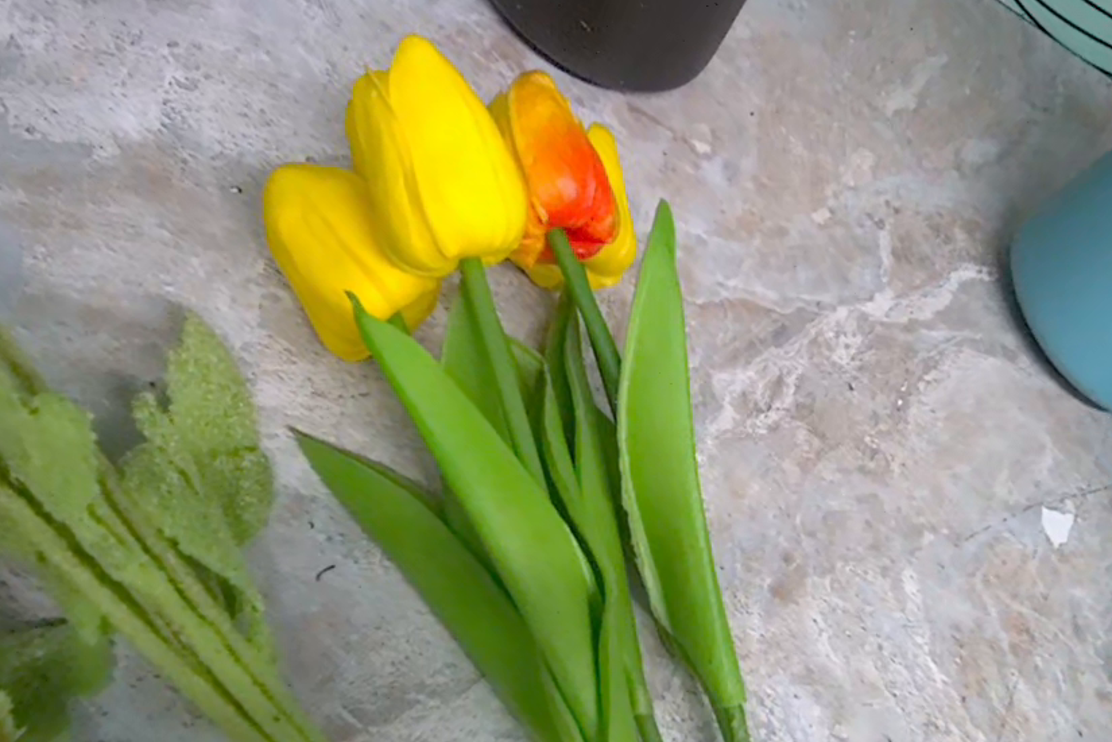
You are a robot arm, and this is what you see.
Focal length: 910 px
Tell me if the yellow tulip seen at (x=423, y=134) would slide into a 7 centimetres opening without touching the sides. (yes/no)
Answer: yes
